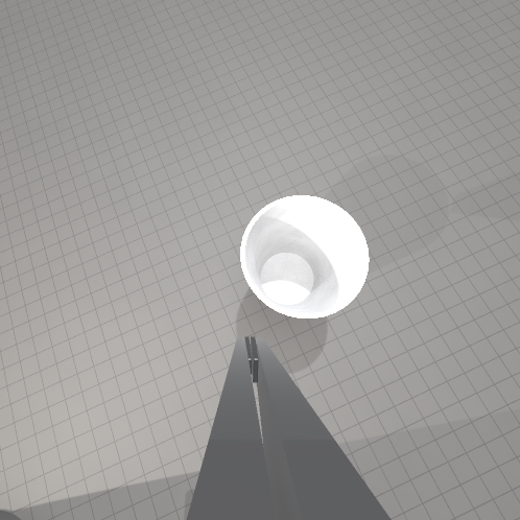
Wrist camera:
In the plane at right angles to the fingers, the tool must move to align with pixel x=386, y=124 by 0.174 m to the right and 0.112 m up.
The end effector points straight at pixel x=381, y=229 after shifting 0.152 m to the right and 0.003 m up.
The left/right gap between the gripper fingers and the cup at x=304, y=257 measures 0.069 m to the right.
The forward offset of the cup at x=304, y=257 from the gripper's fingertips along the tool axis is 0.185 m.
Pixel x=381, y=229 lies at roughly 0.317 m from the camera.
